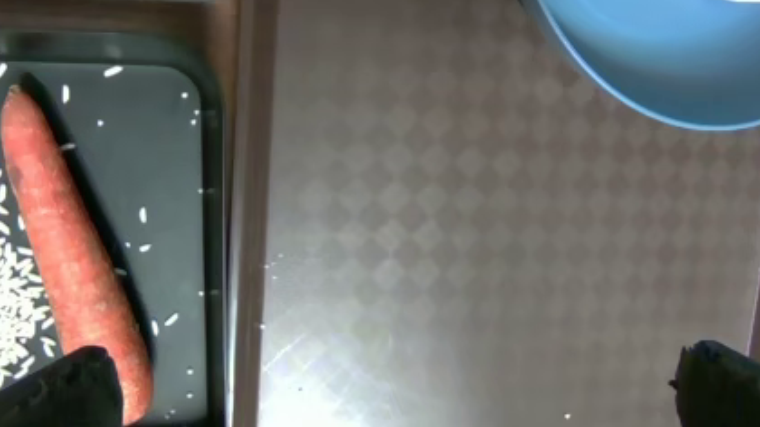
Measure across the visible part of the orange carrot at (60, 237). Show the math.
Physical span ≈ 13.2 cm
Opposite edges: (6, 98), (133, 421)
Span in pixels = √((133 − 6)² + (421 − 98)²) = 347 px
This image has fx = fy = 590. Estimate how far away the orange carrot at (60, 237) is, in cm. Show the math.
Distance = focal length × physical span ÷ span in pixels = 590 × 13.2 ÷ 347 = 22.4 cm
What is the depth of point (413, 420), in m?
0.281
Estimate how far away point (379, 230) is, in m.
0.264
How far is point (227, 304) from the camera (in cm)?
24.9
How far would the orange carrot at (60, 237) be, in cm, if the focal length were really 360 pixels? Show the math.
Distance = focal length × physical span ÷ span in pixels = 360 × 13.2 ÷ 347 = 13.7 cm
